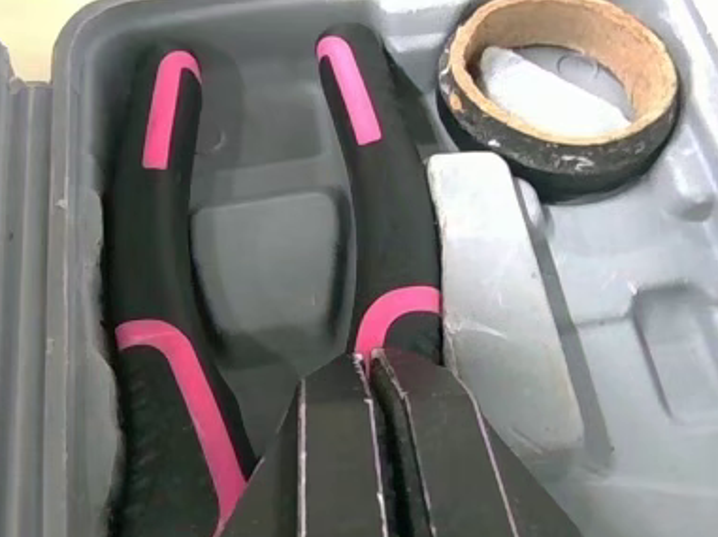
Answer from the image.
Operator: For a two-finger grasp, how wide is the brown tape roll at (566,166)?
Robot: I'd estimate 3.8 cm.
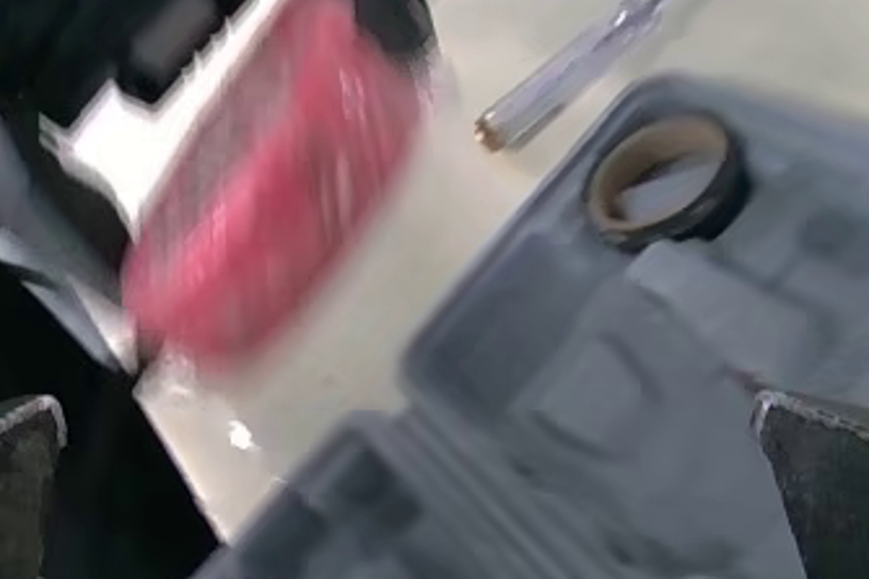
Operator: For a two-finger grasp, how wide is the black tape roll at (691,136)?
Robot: I'd estimate 4.2 cm.
